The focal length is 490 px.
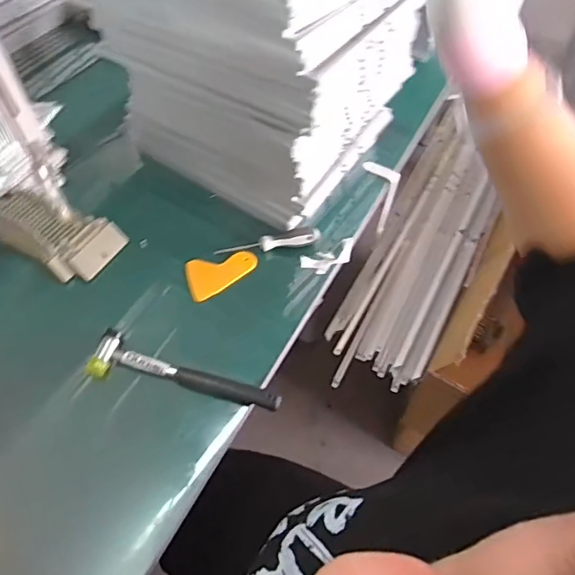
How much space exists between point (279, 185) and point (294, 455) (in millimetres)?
715

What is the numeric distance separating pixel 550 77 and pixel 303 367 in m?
1.130

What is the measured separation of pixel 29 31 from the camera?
1.033m

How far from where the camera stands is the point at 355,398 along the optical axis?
1.345 meters

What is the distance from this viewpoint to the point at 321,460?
1195 mm

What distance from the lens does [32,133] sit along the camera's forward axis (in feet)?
1.170

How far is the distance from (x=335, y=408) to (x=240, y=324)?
0.429m

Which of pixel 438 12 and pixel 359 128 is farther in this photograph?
pixel 359 128

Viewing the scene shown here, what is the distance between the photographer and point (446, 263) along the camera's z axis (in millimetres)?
952

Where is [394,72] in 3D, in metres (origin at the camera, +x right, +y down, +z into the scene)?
(0.174, -0.355, 0.772)

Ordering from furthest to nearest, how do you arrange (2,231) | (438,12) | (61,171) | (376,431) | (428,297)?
(376,431) > (428,297) > (61,171) > (2,231) > (438,12)

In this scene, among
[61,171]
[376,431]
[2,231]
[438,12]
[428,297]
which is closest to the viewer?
[438,12]

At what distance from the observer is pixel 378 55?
60.9 centimetres

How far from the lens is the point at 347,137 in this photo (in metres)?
0.708

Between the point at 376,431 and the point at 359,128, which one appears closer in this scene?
the point at 359,128

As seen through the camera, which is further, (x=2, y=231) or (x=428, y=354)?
(x=428, y=354)

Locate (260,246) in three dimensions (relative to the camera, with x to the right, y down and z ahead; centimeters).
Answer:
(-4.1, -6.6, 73.0)

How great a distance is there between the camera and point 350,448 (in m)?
1.235

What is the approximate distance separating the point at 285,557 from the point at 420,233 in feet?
2.506

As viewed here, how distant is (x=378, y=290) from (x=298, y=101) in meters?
0.481

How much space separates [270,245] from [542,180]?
41.3cm

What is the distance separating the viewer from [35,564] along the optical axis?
97.1cm

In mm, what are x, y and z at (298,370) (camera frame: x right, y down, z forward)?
(29, 225, 1407)
